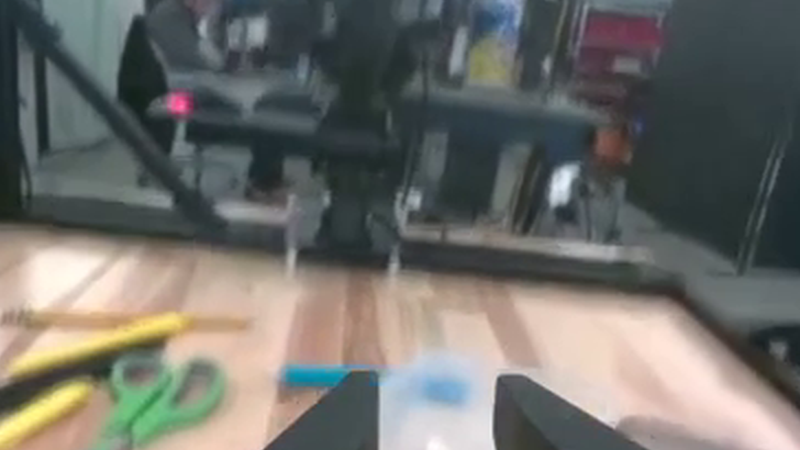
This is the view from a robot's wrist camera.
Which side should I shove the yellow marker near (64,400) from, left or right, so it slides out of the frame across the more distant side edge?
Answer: left
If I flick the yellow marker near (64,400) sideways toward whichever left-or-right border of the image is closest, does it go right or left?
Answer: left
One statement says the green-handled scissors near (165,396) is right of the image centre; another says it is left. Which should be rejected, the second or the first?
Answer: the first
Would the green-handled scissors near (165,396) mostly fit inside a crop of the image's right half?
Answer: no
